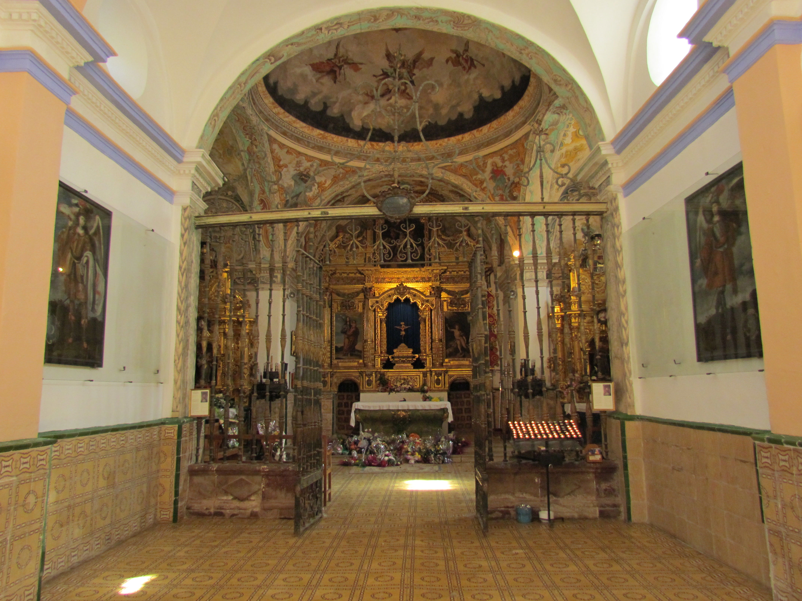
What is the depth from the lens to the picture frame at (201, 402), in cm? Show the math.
Edge pixels: (199, 388), (199, 416)
True span across the line of sight ≈ 32.5 cm
Span in pixels = 416 − 388 = 28 px
Focal length ≈ 540 px
Distance = focal length × true span ÷ span in pixels = 540 × 32.5 ÷ 28 = 626.8 cm
